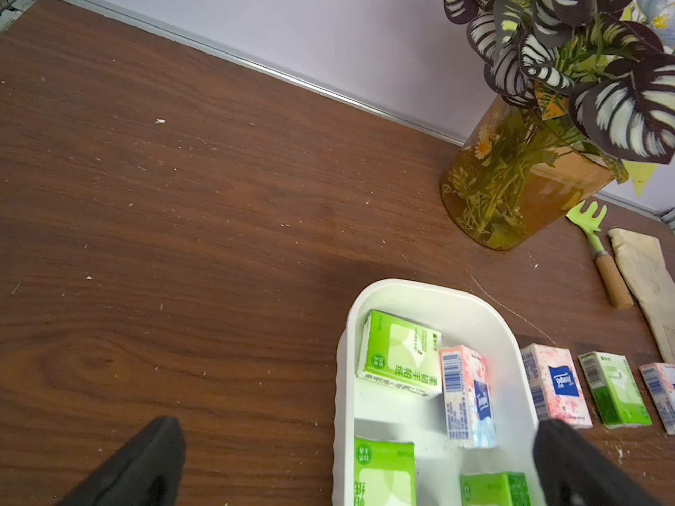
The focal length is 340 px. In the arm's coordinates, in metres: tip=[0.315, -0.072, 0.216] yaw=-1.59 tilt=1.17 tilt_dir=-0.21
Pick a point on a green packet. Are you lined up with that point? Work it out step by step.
Green packet: at (510, 483)
Going straight down, the gripper lands at: (255, 480)
Gap right in the image ≈ 0.179 m
Gap up in the image ≈ -0.002 m
Image right, in the arm's axes = (cos(yaw), sin(yaw)) = (cos(-1.59), sin(-1.59)) = (-0.019, -1.000)
Image up, in the arm's axes = (-sin(yaw), cos(yaw)) = (1.000, -0.019)
Move = gap right × image right + gap up × image up = 0.179 × (-0.019, -1.000) + (-0.002) × (1.000, -0.019) = (-0.005, -0.179) m
Goal = tip + move = (0.315, -0.072) + (-0.005, -0.179) = (0.310, -0.251) m
Length of the move = √((-0.005)² + (-0.179)²) = 0.179 m
Lined up (within 0.02 m)? 0.179 ≥ 0.02, so no
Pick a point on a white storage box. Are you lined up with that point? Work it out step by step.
White storage box: at (377, 413)
Going straight down, the gripper lands at: (255, 480)
Gap right in the image ≈ 0.095 m
Gap up in the image ≈ 0.047 m
Image right, in the arm's axes = (cos(yaw), sin(yaw)) = (cos(-1.59), sin(-1.59)) = (-0.019, -1.000)
Image up, in the arm's axes = (-sin(yaw), cos(yaw)) = (1.000, -0.019)
Move = gap right × image right + gap up × image up = 0.095 × (-0.019, -1.000) + 0.047 × (1.000, -0.019) = (0.045, -0.096) m
Goal = tip + move = (0.315, -0.072) + (0.045, -0.096) = (0.360, -0.168) m
Length of the move = √(0.045² + (-0.096)²) = 0.106 m
Lined up (within 0.02 m)? 0.106 ≥ 0.02, so no
